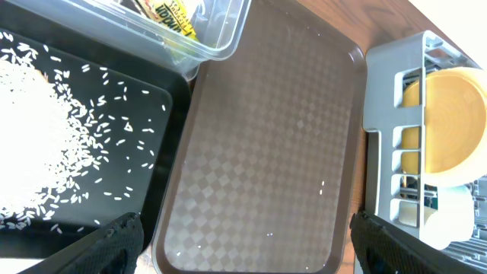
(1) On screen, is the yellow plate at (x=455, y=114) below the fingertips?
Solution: No.
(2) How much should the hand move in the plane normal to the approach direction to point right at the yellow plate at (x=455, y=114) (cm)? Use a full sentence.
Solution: To line the gripper up with the yellow plate at (x=455, y=114) in its own frame, it should move 30.5 cm right and 5.4 cm down.
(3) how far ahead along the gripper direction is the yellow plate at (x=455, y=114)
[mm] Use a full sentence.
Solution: The forward distance from the fingertips along the gripper's pointing direction to the yellow plate at (x=455, y=114) is 265 mm.
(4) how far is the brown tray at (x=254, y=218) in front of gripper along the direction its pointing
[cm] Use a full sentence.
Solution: Measured along the approach axis, the fingertips are short of the brown tray at (x=254, y=218) by 18.1 cm.
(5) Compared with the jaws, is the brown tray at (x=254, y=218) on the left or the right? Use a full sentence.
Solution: The lateral correction needed for the brown tray at (x=254, y=218) is to the right.
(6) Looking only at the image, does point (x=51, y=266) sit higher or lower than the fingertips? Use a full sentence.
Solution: In the image, point (x=51, y=266) appears lower than the fingertips.
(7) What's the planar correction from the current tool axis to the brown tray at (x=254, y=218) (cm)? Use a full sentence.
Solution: In the gripper's frame, pointing the fingers straight at the brown tray at (x=254, y=218) calls for a shift of 1.2 cm right and 17.2 cm down.
